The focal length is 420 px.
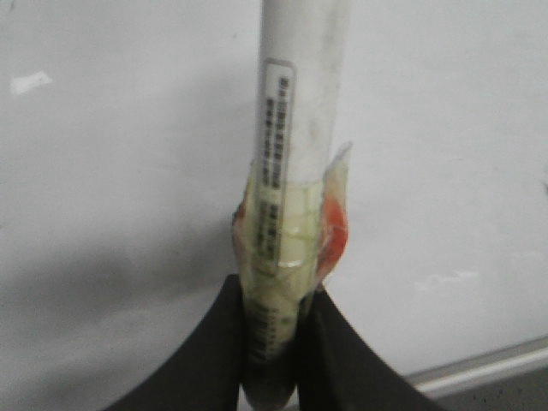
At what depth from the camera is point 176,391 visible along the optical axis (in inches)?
2.56

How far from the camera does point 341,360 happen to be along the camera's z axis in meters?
0.075

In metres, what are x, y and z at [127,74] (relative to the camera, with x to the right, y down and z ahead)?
(-0.043, -0.033, 0.124)

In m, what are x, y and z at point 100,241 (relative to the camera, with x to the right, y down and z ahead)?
(-0.061, 0.018, 0.149)

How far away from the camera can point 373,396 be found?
65 millimetres

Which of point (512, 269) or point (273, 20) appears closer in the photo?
point (273, 20)

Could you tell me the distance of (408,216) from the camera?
0.529 ft

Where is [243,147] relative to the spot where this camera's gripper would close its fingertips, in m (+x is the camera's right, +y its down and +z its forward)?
(-0.010, -0.046, 0.022)

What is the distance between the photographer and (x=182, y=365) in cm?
7.3

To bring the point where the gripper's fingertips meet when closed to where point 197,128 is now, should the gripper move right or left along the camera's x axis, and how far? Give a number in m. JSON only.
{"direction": "left", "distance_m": 0.024}

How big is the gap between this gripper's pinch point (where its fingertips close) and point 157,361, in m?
0.089

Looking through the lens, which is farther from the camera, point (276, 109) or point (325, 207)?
point (325, 207)

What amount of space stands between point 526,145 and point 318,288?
4.00 inches

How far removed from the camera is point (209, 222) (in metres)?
0.151

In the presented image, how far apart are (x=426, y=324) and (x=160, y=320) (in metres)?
0.117

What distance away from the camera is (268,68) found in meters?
0.071

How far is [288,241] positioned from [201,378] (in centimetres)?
2.9

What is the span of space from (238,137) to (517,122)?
0.319 ft

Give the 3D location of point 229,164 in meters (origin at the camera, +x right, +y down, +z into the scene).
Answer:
(-0.015, -0.008, 0.141)

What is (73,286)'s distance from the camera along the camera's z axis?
0.156m

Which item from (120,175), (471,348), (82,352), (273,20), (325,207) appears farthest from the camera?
(471,348)

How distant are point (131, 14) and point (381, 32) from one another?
7.2 centimetres

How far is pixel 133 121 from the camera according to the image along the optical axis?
0.130 m

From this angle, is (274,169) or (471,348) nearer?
(274,169)

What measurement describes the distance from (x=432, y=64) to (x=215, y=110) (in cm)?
7.0

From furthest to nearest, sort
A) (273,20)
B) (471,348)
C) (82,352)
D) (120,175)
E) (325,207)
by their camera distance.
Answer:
(471,348), (82,352), (120,175), (325,207), (273,20)

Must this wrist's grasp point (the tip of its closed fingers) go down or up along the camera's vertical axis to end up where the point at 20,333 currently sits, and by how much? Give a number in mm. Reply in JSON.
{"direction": "down", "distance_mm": 22}
